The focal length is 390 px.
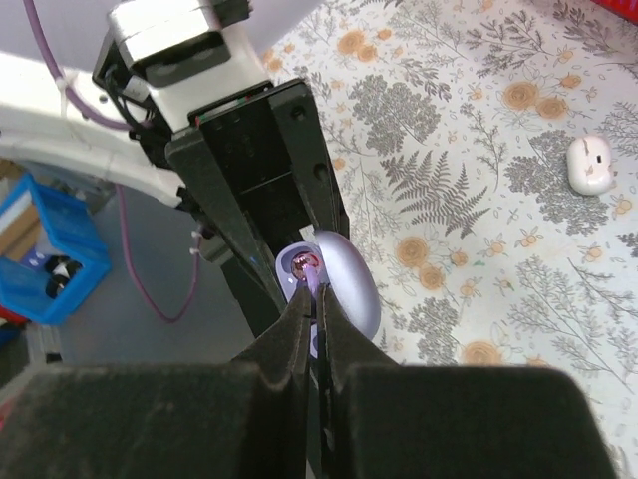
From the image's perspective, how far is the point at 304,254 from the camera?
21.1 centimetres

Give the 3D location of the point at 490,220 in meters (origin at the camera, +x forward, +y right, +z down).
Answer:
(0.461, 0.203, -0.028)

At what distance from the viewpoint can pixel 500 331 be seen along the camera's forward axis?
0.425 metres

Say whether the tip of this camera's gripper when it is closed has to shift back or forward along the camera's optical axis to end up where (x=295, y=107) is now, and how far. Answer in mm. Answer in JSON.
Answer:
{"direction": "forward", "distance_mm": 47}

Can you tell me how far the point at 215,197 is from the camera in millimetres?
207

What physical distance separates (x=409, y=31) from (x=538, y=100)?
22.5cm

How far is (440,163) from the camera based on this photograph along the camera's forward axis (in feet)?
1.666

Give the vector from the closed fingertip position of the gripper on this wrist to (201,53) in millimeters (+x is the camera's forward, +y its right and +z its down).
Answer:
(31, -53, -107)

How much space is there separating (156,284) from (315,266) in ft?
1.766

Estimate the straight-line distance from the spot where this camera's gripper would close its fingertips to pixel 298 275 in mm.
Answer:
60

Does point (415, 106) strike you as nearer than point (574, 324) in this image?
No

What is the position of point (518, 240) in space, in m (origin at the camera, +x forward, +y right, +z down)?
(0.442, 0.227, -0.003)

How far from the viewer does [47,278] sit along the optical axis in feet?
2.496

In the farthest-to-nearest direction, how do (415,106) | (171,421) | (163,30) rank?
(415,106), (163,30), (171,421)

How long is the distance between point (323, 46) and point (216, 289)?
435mm

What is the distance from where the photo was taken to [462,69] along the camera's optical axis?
1.741ft

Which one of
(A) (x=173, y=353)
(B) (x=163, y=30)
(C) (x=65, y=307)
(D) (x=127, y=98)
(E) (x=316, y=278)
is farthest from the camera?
(C) (x=65, y=307)

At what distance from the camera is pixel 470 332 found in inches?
17.24

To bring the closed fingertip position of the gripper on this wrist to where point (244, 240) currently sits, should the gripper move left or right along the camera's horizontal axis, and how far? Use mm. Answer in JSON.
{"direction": "left", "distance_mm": 39}

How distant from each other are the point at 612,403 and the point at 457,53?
0.459 meters

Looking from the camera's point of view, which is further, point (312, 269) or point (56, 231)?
point (56, 231)

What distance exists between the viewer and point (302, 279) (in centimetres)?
20.7

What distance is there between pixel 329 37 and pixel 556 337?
0.556 m

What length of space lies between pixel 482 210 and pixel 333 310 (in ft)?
1.337

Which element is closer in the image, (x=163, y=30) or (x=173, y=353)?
(x=163, y=30)

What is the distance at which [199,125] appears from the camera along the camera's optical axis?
198mm

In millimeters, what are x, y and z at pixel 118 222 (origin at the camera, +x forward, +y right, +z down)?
(755, -390, -42)
